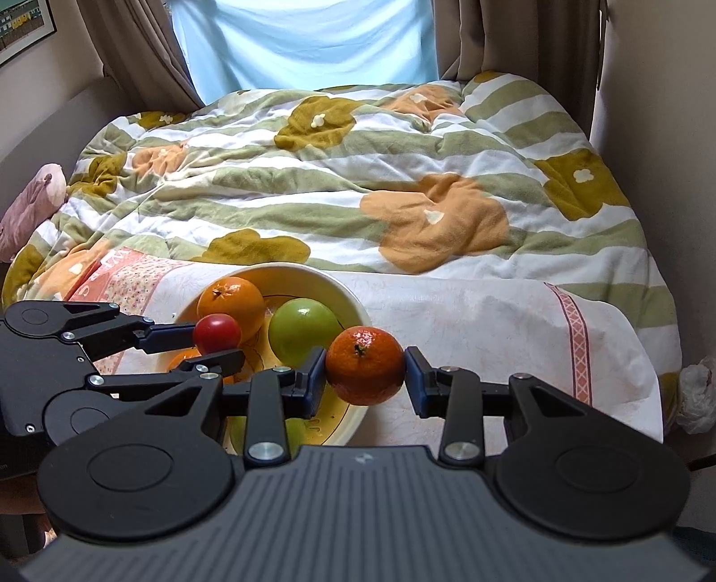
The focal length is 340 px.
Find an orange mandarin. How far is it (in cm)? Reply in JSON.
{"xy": [365, 365], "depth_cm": 12.2}
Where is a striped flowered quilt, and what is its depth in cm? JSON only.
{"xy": [358, 179], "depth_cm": 71.8}
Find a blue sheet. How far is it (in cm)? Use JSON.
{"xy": [304, 45], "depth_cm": 116.5}
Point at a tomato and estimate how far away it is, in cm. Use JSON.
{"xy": [217, 334], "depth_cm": 19.6}
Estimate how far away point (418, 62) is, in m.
1.153
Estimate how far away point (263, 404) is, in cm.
7.8
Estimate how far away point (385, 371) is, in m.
0.123
